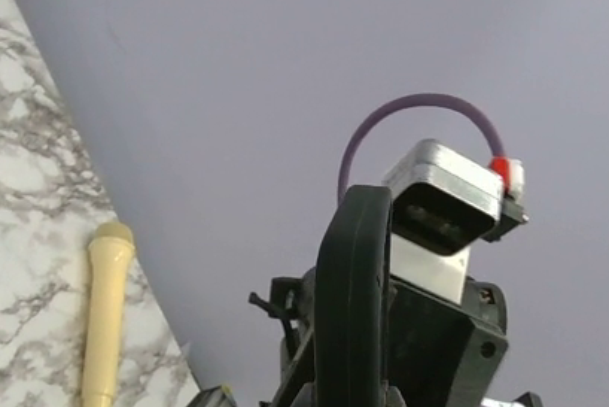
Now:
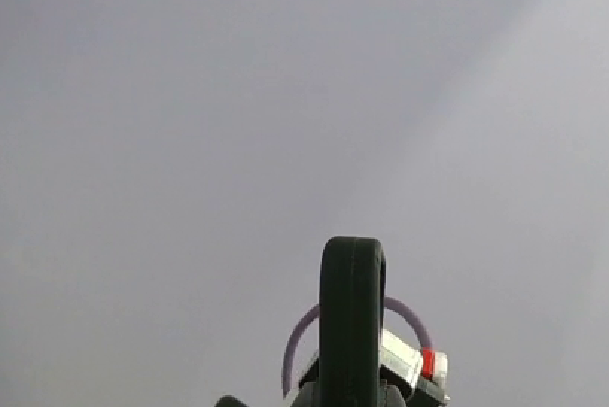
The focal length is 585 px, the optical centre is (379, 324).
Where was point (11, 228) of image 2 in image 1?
[154, 88]
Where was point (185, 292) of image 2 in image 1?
[313, 151]
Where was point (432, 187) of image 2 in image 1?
[582, 28]
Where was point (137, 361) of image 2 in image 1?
[270, 219]
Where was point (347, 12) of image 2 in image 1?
out of view
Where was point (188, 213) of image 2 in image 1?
[315, 68]
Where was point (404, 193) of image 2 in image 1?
[548, 37]
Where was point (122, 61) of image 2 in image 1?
out of view
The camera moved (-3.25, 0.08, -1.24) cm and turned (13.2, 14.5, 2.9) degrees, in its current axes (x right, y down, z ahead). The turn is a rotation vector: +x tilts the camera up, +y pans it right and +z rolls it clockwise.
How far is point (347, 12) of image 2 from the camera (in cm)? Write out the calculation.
Match in image 1: out of view, so can't triangulate
Depth: about 73.8 cm
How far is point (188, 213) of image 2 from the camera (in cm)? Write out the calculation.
Match in image 1: (315, 68)
Lens distortion: small
With the camera's turn undone = (315, 68) rotated by (-13.2, -14.5, -2.9) degrees = (158, 213)
Shift in x = 158 - 188 = -30 px
Pixels from centre = 158 - 379 = -221 px
Depth = (focal length * move right - pixels from centre * move ahead) / shift = (585 * (-3.25) - (-221) * (-1.24)) / (-30) = (-1901.25 - 274.04) / (-30) = -2175.29 / (-30) = 72.5 cm
